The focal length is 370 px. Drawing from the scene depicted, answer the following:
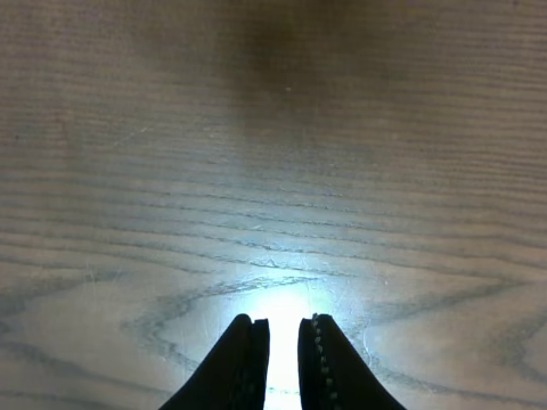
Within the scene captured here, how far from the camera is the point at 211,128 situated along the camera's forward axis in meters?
0.184

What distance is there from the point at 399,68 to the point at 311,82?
4.3 cm

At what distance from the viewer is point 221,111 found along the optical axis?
18.2cm

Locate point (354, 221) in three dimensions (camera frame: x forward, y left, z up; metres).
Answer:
(0.194, -0.043, -0.009)

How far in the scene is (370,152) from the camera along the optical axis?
187 millimetres

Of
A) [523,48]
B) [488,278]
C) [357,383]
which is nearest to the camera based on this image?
[357,383]

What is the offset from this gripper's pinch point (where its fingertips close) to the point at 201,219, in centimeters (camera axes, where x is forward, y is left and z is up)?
(9.8, 3.9, 2.7)

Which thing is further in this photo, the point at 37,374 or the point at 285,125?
the point at 37,374

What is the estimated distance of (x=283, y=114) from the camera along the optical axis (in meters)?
0.183

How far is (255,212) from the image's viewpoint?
0.632 feet

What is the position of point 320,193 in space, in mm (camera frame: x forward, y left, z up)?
(191, -24, 6)

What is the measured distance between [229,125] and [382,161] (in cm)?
7.9

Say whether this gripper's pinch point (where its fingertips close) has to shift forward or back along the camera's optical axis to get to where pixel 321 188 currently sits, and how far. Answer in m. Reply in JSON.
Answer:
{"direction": "forward", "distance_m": 0.095}

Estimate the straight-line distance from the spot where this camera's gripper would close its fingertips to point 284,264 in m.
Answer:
0.103

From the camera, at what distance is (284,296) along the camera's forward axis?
0.202 meters

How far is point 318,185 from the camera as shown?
0.190 m

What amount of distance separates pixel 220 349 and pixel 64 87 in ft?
0.535

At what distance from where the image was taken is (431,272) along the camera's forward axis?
0.655 ft

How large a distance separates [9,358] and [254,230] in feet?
0.514

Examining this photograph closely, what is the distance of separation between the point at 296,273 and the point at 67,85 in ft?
0.484

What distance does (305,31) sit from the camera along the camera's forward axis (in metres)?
0.175

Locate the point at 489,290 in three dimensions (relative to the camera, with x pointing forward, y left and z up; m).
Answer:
(0.202, -0.121, -0.048)

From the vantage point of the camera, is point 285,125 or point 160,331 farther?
point 160,331

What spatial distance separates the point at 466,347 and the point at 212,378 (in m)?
0.197

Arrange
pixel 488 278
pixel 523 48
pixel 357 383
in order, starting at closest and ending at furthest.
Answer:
pixel 357 383, pixel 523 48, pixel 488 278

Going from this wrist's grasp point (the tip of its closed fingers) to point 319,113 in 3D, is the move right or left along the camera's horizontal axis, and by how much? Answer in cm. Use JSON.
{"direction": "right", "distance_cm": 2.1}
